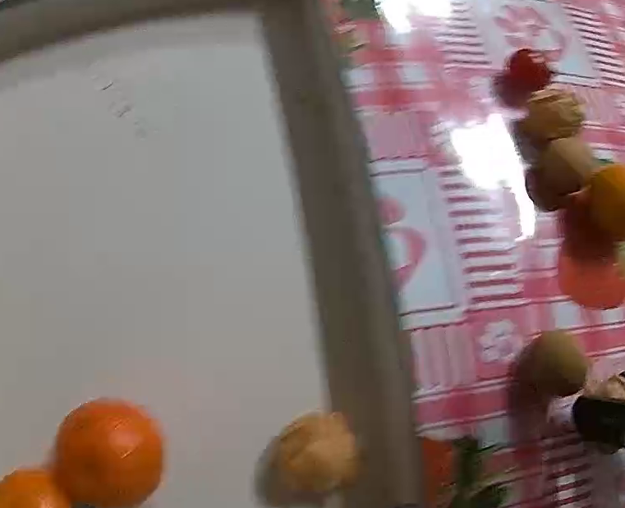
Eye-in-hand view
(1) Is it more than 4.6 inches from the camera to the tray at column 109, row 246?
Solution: Yep
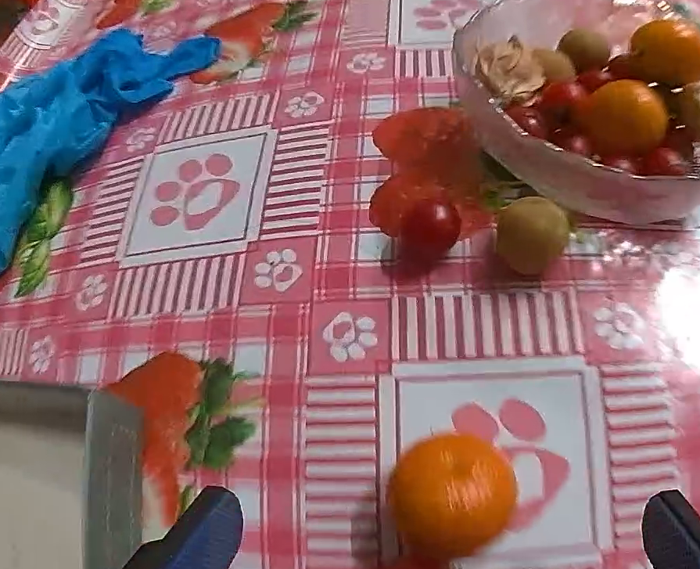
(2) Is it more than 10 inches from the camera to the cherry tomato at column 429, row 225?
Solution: Nope
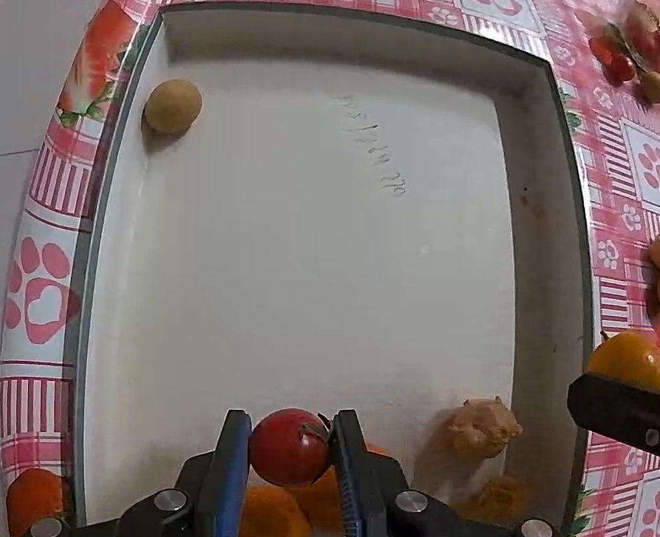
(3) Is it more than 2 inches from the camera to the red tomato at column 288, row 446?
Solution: Yep
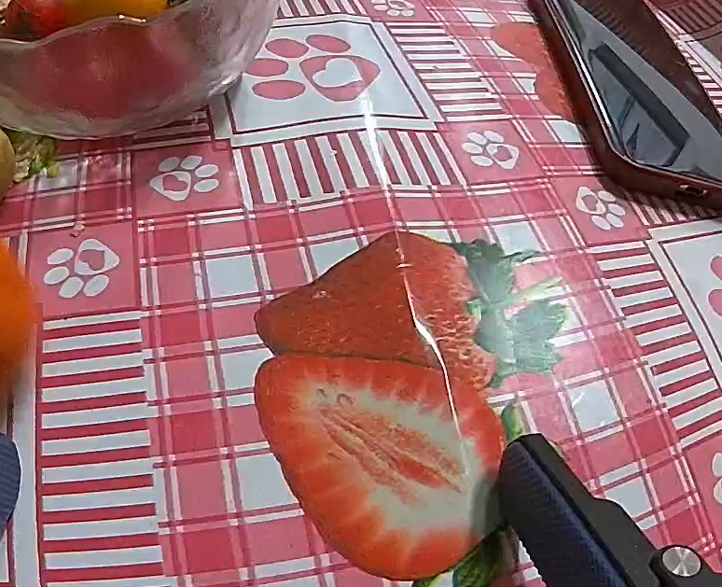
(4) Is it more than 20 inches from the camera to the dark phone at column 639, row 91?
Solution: Nope
